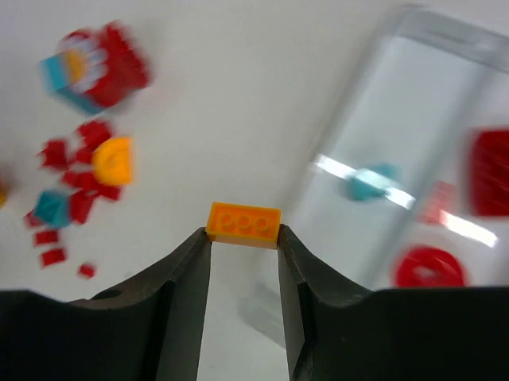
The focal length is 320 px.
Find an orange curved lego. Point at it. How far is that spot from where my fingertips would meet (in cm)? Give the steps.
Where the fingertips would meet: pixel (245, 233), depth ≈ 14.9 cm
Orange curved lego: pixel (234, 224), depth ≈ 13.8 cm
Ahead = object depth - fingertip depth = 13.8 - 14.9 = -1.1 cm
Right of the fingertips ≈ -0.4 cm
Down from the fingertips ≈ -0.5 cm
Total distance = √(ahead² + right² + down²) = √((-1.1)² + (-0.4)² + (-0.5)²) = 1.3 cm
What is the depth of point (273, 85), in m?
0.285
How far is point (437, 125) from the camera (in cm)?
24.4
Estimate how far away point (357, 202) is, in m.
0.259
